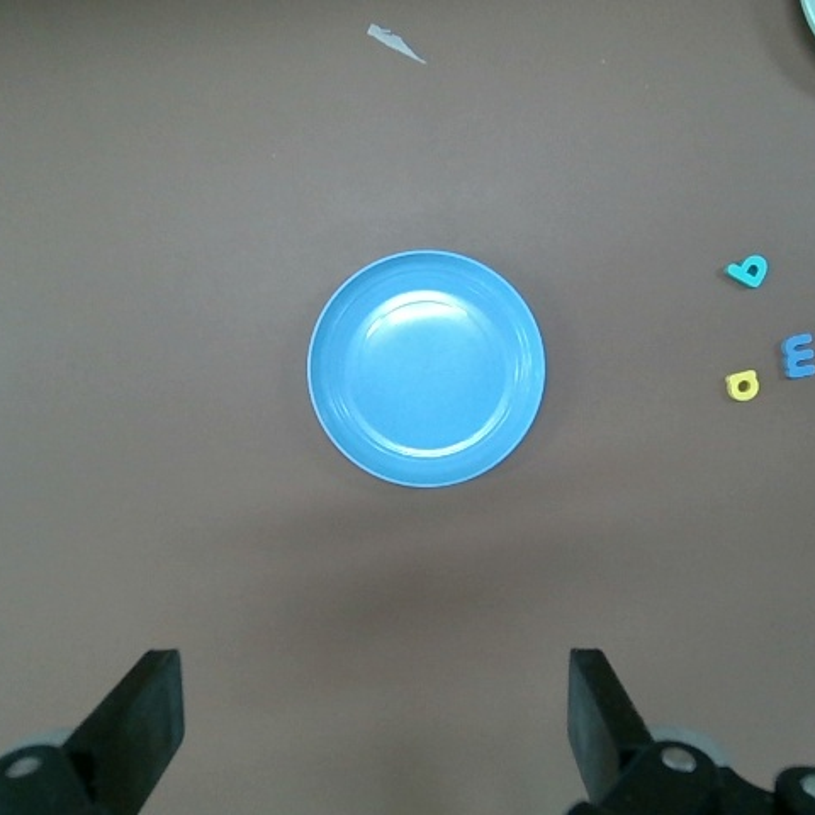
Question: Follow the gripper's pointing line: does it get within 5 cm of the blue plate @ <425, 360>?
(1) No
(2) Yes
Answer: 1

Question: How far is the blue plate @ <425, 360> in front of your fingers, counting only the direction they point?
(1) 121.1 cm
(2) 40.9 cm
(3) 208.6 cm
(4) 70.4 cm
Answer: 2

